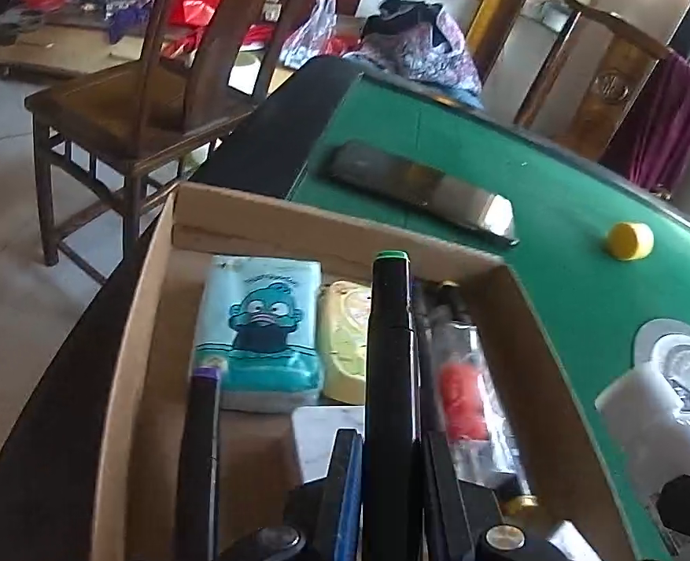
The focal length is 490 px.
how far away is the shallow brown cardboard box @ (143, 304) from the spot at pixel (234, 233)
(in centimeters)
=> Approx. 7.3 cm.
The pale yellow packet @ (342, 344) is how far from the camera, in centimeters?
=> Approx. 20.6 cm.
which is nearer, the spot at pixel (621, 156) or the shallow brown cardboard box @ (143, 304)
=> The shallow brown cardboard box @ (143, 304).
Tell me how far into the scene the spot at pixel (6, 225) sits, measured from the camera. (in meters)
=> Approx. 1.182 m.
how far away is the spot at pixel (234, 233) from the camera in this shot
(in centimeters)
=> Approx. 24.5 cm.
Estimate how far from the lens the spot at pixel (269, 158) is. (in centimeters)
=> Approx. 35.9 cm.
